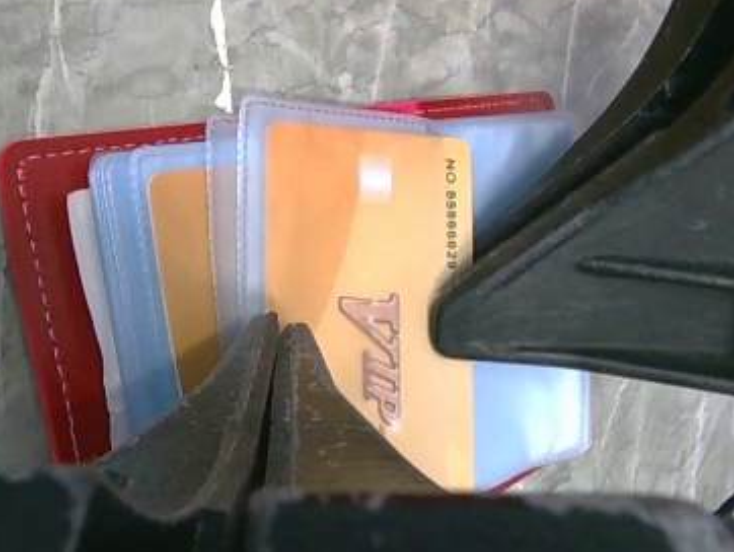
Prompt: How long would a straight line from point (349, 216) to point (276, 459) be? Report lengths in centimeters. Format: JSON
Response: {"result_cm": 8.4}

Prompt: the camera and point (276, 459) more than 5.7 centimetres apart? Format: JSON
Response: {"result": true}

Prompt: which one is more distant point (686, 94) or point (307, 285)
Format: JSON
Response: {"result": "point (686, 94)"}

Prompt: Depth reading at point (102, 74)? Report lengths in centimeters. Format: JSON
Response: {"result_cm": 13.6}

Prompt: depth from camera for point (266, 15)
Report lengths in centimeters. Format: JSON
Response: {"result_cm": 16.1}

